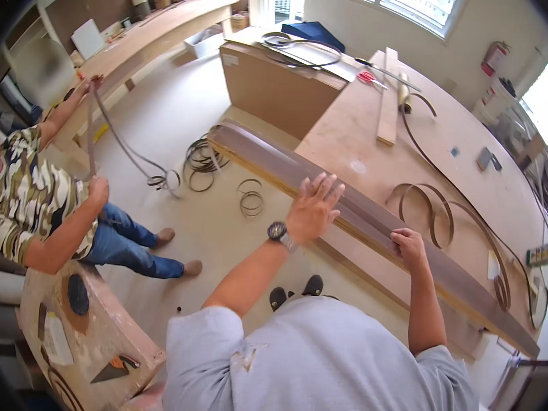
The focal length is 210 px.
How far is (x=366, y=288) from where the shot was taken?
1.180 meters

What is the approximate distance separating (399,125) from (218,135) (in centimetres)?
71.4

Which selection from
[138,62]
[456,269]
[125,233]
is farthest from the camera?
[138,62]

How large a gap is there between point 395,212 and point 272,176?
41.6 centimetres

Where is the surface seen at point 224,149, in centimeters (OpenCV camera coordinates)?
(-15.2, -17.0, 62.2)

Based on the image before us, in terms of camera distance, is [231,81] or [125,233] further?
[231,81]

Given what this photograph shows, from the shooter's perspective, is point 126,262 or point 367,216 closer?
point 367,216

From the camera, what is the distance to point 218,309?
1.058 feet

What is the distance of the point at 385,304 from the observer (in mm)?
1024

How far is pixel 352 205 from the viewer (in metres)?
0.531

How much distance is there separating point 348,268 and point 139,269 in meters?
1.232

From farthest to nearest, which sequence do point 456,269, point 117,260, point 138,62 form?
point 138,62 → point 117,260 → point 456,269

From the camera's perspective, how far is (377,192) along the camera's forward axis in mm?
638

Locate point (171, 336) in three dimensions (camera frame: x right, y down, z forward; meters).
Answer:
(-0.176, 0.221, 0.278)

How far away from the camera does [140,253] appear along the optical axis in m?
0.884

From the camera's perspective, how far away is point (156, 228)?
1515mm

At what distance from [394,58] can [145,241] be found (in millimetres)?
2051

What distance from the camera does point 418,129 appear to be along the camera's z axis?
2.391 ft

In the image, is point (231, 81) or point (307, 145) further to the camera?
point (231, 81)

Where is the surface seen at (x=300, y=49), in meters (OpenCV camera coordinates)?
(0.160, -1.017, 1.096)

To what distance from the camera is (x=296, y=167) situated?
57.2cm

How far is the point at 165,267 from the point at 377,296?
1297mm

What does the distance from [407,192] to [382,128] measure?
0.283 meters
